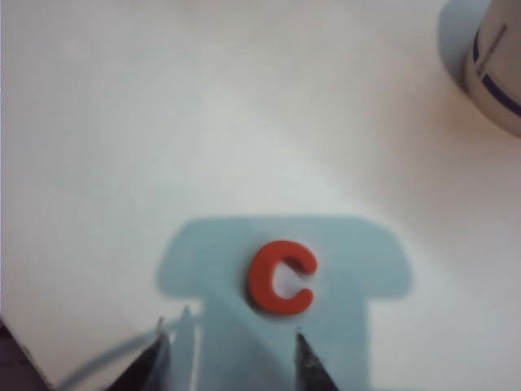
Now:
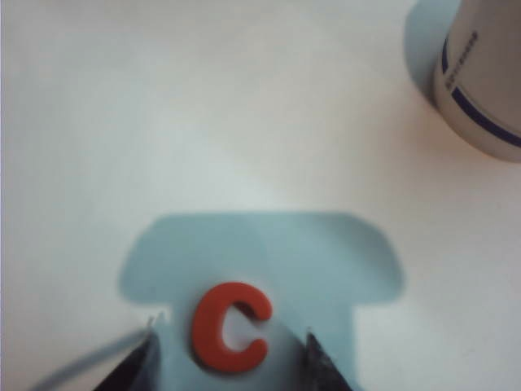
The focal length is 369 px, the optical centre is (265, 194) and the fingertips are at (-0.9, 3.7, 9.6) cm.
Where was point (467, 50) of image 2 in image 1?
[497, 41]
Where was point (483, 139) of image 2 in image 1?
[510, 121]
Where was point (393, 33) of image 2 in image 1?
[428, 27]
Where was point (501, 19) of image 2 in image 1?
out of view
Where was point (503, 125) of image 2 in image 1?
out of view
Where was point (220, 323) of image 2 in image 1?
[271, 275]
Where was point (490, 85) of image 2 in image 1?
[517, 72]
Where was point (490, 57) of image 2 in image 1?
[517, 46]
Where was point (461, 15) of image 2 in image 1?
[492, 9]
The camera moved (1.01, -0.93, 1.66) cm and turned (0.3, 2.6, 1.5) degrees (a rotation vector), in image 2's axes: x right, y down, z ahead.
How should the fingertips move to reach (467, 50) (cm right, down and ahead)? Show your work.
Same point in image 1: (497, 41)
Lens distortion: small
Corrected for the turn = (497, 41) rotated by (-0.3, -2.6, -1.5) degrees = (470, 42)
Shift in y = 42 - 50 = -8 px, too small to triangulate
Depth by eye ≈ 9.7 cm
Right of the camera = (x - centre x) · depth / focal length = (467 - 265) · 9.7 / 369 = 5.3 cm
Down from the camera = (y - centre y) · depth / focal length = (50 - 194) · 9.7 / 369 = -3.8 cm
Offset = (right, down, depth) - fingertips = (5.3, -3.8, 9.7) - (-0.9, 3.7, 9.6) = (6.2, -7.5, 0.1) cm
Would closing now pinch that exact spot? no
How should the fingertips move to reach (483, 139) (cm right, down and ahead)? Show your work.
Same point in image 1: (510, 121)
Lens distortion: small
Corrected for the turn = (510, 121) rotated by (-0.3, -2.6, -1.5) degrees = (484, 119)
Shift in y = 119 - 139 = -20 px
Pixels from centre = 119 - 194 = -75 px
Depth = (focal length · move down - pixels from centre · move ahead) / shift = (369 · (-0.93) - (-75) · 1.66) / (-20) = (-343.17 - (-124.5)) / (-20) = -218.67 / (-20) = 10.9 cm
Right of the camera = (x - centre x) · depth / focal length = (483 - 265) · 10.9 / 369 = 6.4 cm
Down from the camera = (y - centre y) · depth / focal length = (139 - 194) · 10.9 / 369 = -1.6 cm
Offset = (right, down, depth) - fingertips = (6.4, -1.6, 10.9) - (-0.9, 3.7, 9.6) = (7.3, -5.3, 1.3) cm
Would closing now pinch that exact spot? no
